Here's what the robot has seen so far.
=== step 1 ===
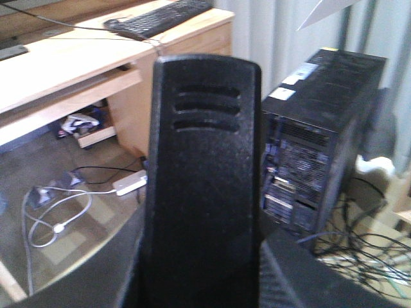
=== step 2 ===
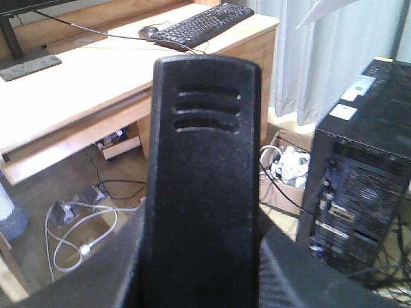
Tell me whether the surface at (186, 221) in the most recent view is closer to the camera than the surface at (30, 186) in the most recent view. yes
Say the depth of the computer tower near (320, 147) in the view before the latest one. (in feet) approx. 2.9 ft
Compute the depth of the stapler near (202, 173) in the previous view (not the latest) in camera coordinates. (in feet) approx. 0.3 ft
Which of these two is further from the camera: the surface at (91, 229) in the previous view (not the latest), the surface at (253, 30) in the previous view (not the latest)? the surface at (253, 30) in the previous view (not the latest)
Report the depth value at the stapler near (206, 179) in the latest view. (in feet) approx. 0.3 ft
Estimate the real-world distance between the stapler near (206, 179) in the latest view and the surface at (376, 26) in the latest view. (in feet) approx. 4.8 ft
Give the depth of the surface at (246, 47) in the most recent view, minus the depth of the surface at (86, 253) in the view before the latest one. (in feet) -0.6 ft
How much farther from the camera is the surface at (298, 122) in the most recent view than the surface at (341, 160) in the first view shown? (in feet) 2.6 ft
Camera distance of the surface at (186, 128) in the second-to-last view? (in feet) approx. 0.3 ft
